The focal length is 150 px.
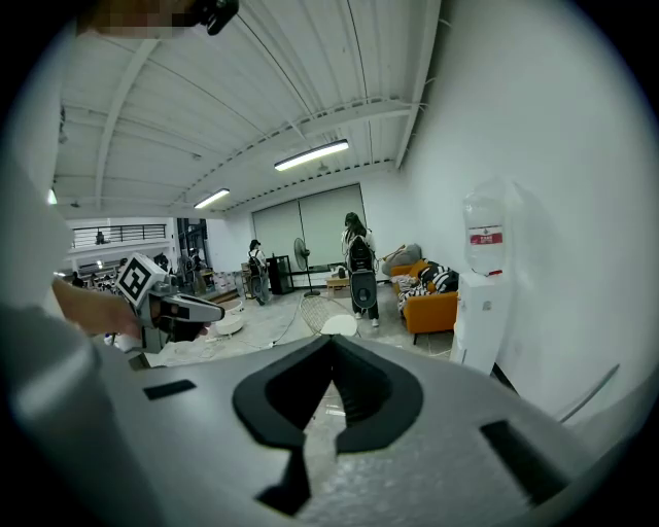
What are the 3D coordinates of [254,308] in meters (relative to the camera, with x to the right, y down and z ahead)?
(-1.830, 1.184, 3.402)

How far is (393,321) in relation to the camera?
78.81 inches

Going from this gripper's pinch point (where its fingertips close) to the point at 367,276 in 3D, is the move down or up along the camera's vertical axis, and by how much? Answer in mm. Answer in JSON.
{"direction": "down", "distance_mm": 159}

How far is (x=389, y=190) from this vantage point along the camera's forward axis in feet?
11.099

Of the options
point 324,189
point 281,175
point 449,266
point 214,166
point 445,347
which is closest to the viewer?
point 445,347

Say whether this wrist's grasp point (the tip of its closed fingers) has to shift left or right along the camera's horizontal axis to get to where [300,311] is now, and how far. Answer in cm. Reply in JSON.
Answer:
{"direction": "left", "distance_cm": 61.0}

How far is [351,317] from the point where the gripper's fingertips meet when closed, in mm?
1443

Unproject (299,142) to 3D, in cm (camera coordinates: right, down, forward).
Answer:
(-51.9, -187.2, 213.0)

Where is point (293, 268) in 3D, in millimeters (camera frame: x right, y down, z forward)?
(-1123, 279, 4573)

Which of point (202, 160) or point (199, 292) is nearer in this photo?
point (202, 160)

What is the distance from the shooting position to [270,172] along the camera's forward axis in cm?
295.7

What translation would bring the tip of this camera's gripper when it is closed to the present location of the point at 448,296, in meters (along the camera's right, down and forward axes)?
(1.160, 0.324, 1.191)

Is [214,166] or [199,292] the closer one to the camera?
[214,166]

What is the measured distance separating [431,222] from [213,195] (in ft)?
13.485

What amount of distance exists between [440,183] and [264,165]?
116.79 inches

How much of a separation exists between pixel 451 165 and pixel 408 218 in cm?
216.6

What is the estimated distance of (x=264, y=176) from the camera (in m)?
3.086

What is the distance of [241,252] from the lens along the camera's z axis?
16.088 ft

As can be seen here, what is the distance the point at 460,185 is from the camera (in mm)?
1171

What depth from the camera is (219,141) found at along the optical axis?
5.250ft

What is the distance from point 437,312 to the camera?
1343 millimetres

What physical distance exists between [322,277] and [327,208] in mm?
1912

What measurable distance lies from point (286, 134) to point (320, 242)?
2827mm

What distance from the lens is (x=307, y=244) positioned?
4417 millimetres

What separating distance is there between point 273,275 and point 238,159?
9.794ft

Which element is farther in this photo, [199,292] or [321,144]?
[199,292]

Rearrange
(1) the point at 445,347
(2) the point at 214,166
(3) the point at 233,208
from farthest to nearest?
(3) the point at 233,208 → (2) the point at 214,166 → (1) the point at 445,347
